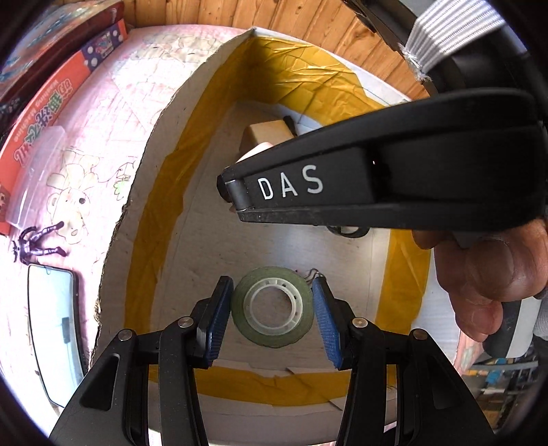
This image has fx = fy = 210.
range to pixel 147,359 (centimeters): 6
pixel 312,251 or pixel 344,361 farther away: pixel 312,251
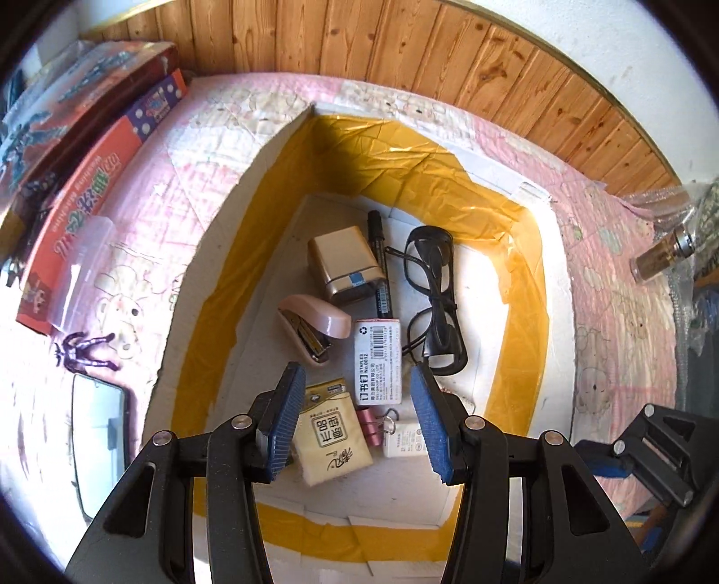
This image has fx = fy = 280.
range to pixel 491,145 (centimeters): 39
pixel 205,169 or pixel 436,497 farther away: pixel 205,169
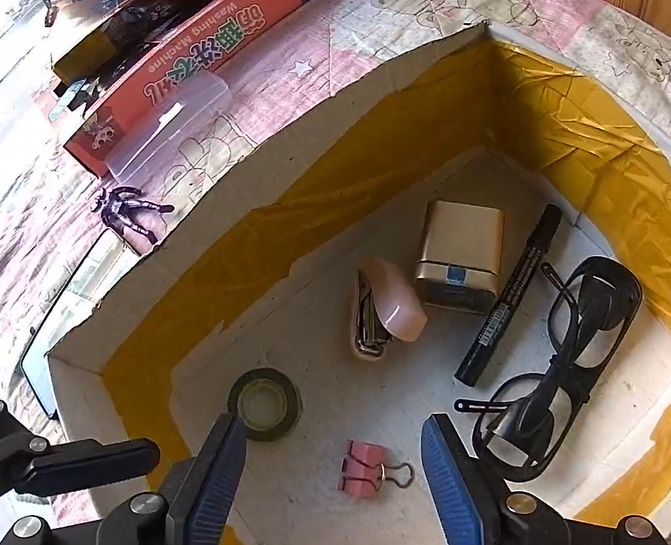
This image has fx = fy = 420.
range to pixel 655,262 (centimeters): 19
pixel 499,46 or pixel 30,394 farther away: pixel 30,394
